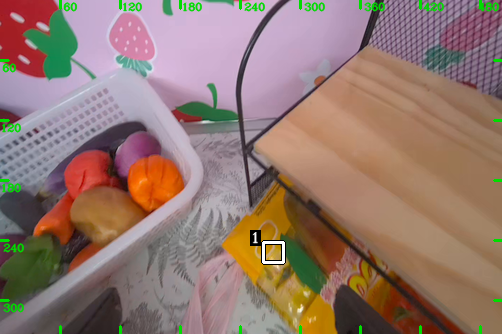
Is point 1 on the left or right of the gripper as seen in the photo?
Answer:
right
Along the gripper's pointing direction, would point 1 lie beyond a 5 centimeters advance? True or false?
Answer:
true
